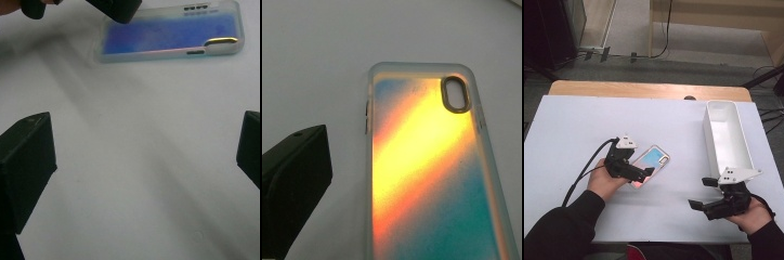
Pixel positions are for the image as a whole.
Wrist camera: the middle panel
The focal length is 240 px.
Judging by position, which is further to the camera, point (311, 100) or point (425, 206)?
point (311, 100)

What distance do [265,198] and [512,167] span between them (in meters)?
0.13

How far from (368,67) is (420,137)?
66mm

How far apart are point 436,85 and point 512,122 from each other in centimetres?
6.0

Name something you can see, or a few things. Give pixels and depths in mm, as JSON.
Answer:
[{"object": "case", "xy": [430, 167], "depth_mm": 137}]

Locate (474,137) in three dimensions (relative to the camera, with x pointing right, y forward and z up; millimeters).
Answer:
(54, 148, -5)

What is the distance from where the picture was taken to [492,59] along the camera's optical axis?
186mm

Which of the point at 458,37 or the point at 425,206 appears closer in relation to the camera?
the point at 425,206

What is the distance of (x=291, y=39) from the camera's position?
0.18 meters

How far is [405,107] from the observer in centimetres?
15.8

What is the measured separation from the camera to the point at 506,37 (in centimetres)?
20.0

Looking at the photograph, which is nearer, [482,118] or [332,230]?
[332,230]

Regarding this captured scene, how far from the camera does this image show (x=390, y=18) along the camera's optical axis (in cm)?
20.4

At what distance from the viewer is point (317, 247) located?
4.55 inches

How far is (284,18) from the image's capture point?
19.6cm

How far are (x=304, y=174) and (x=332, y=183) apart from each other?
56 mm

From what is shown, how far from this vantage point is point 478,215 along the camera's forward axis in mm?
124

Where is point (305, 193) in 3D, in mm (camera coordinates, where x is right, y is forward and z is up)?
(-27, 78, -20)
